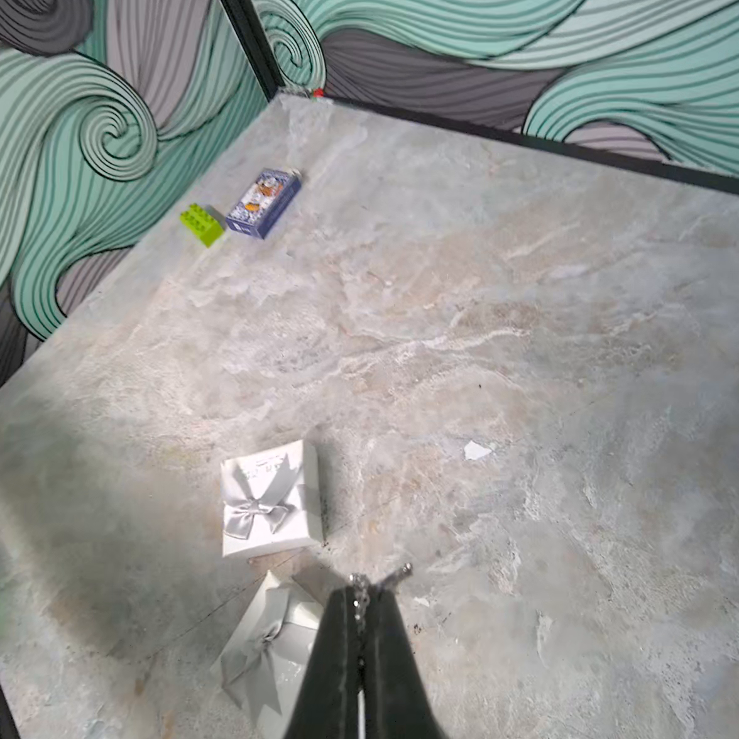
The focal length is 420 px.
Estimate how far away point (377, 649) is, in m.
0.07
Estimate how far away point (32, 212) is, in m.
0.56
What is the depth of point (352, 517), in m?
0.35
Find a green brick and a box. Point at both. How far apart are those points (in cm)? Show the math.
Green brick: at (205, 226), depth: about 55.2 cm
Box: at (268, 482), depth: about 33.7 cm
Gap in the image plane: about 28.9 cm
Depth gap = 55.2 - 33.7 = 21.5 cm
Distance = sqrt(gap in the image plane^2 + depth gap^2) = sqrt(28.9^2 + 21.5^2) = 36.0 cm
